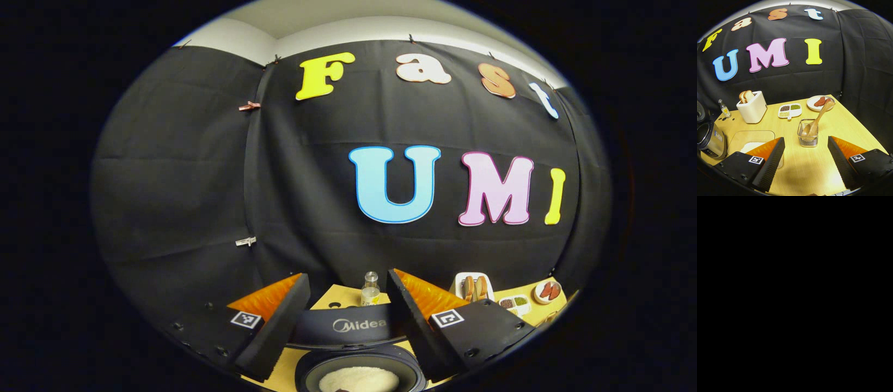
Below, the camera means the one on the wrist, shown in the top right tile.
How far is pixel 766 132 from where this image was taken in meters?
0.341

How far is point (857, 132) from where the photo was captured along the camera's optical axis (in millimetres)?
300

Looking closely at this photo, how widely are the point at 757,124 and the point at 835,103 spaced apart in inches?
21.99

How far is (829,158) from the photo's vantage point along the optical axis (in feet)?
0.729

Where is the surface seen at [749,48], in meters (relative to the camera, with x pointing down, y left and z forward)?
(-0.502, 0.424, 0.579)

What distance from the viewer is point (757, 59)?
64.5 cm

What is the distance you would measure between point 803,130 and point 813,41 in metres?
0.843

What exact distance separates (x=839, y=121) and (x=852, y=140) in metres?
0.143

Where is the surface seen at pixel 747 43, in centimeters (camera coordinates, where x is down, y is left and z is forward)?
(-56.0, 44.8, 55.6)

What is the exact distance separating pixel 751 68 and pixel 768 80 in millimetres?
198

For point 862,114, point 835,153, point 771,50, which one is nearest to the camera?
point 835,153

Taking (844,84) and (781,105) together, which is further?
(844,84)

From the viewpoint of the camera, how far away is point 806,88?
0.832 meters

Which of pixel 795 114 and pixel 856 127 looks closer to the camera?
pixel 856 127

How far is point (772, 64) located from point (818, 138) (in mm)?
702

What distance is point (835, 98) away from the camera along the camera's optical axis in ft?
3.108

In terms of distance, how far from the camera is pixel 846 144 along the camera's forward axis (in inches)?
3.67

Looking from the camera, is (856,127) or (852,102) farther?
(852,102)

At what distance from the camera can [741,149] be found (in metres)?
0.284

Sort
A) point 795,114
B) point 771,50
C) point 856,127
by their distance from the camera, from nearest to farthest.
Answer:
point 856,127, point 795,114, point 771,50

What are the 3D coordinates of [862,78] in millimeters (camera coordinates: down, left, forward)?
(-217, -647, 645)

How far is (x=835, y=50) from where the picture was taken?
726 millimetres

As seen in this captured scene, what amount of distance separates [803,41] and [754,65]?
50.2cm
